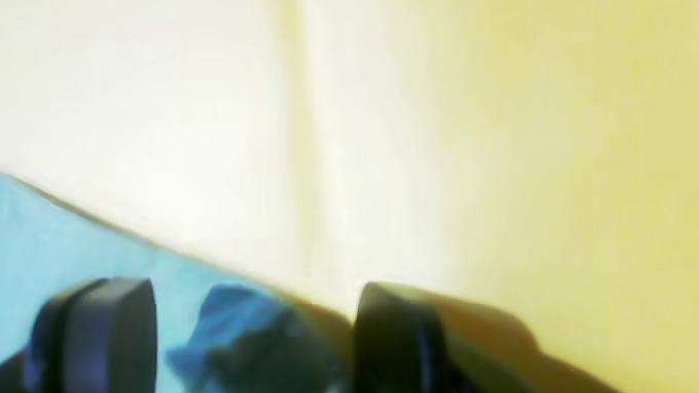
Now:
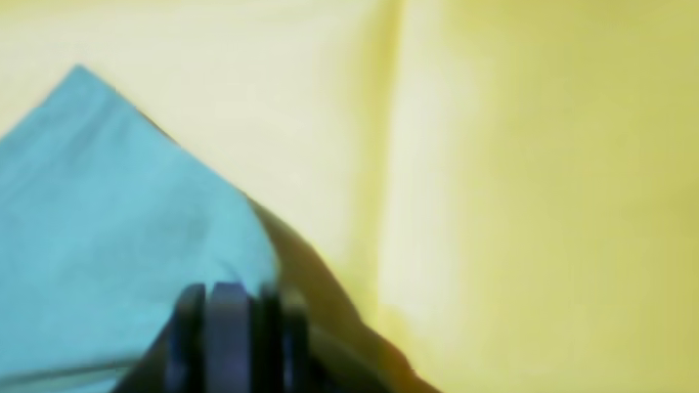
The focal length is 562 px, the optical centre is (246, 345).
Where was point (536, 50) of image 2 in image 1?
out of view
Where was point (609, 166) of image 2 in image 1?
out of view
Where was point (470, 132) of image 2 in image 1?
out of view
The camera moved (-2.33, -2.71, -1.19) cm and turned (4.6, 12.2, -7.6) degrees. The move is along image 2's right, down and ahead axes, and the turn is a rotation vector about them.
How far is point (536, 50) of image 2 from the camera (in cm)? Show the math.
Same point in image 1: out of view, so can't triangulate
Depth by eye ≈ 14.3 cm
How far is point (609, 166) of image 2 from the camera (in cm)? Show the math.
Same point in image 1: out of view, so can't triangulate
Depth by eye ≈ 13.4 cm
